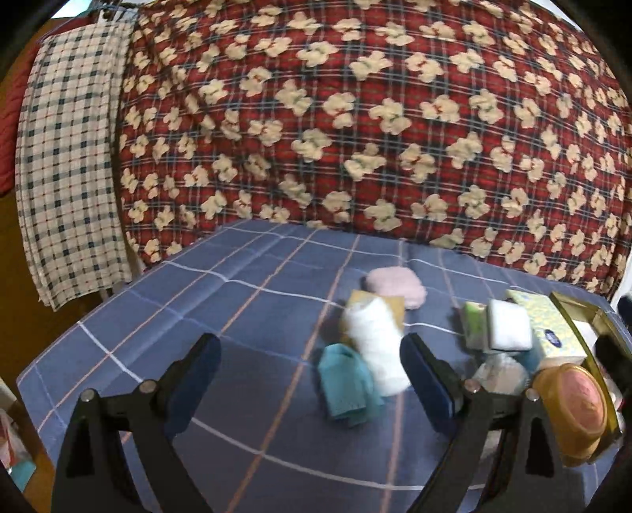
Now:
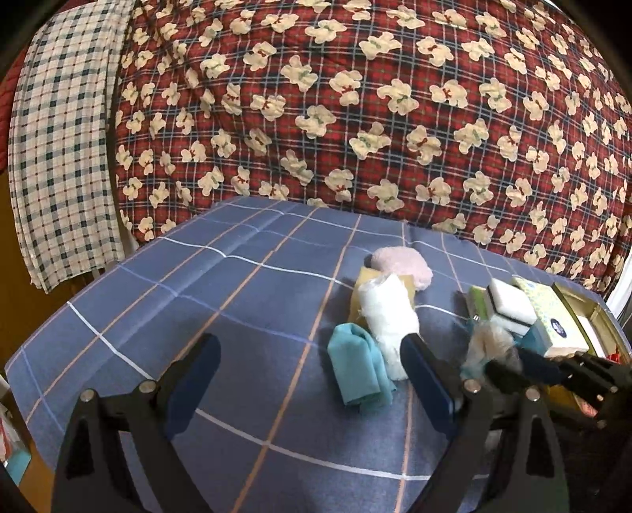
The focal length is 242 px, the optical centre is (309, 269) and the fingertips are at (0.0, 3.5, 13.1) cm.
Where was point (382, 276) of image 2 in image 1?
[369, 298]
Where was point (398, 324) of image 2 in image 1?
[383, 344]
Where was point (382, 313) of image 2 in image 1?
[367, 334]
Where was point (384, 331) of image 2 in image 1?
[370, 351]
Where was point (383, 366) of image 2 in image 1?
[370, 383]
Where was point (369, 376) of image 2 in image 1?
[356, 393]
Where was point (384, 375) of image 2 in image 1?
[370, 392]
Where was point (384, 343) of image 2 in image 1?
[370, 362]
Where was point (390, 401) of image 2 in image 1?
[377, 415]
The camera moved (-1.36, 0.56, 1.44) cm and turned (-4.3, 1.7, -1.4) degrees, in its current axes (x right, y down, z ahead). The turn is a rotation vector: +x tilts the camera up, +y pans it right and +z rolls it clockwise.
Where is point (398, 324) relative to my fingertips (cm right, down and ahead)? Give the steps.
Match in image 1: (383, 344)
Lens distortion: small
Corrected for the turn = (383, 344) rotated by (4.3, -1.7, 1.4) degrees = (372, 326)
Disparity in x = 372 − 398 = -26 px
Pixels from centre = 372 − 309 = 63 px
Depth = (focal length × move right − pixels from centre × move ahead) / disparity = (242 × (-1.36) − 63 × 1.44) / (-26) = (-329.12 − 90.72) / (-26) = -419.84 / (-26) = 16.1 cm
Right of the camera ≈ 6.4 cm
Down from the camera ≈ 3.9 cm
Offset = (right, down, depth) − fingertips = (6.4, 3.9, 16.1) − (0.0, 3.5, 13.1) = (6.4, 0.4, 3.0) cm
Between the fingers? no
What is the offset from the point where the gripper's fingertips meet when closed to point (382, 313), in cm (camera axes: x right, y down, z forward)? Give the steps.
Match in image 1: (367, 334)
Lens distortion: small
Corrected for the turn = (367, 334) rotated by (4.3, -1.7, 1.4) degrees = (357, 316)
Disparity in x = 357 − 382 = -25 px
Pixels from centre = 357 − 309 = 48 px
Depth = (focal length × move right − pixels from centre × move ahead) / disparity = (242 × (-1.36) − 48 × 1.44) / (-25) = (-329.12 − 69.12) / (-25) = -398.24 / (-25) = 15.9 cm
Right of the camera ≈ 5.1 cm
Down from the camera ≈ 3.0 cm
Offset = (right, down, depth) − fingertips = (5.1, 3.0, 15.9) − (0.0, 3.5, 13.1) = (5.1, -0.5, 2.8) cm
Between the fingers? no
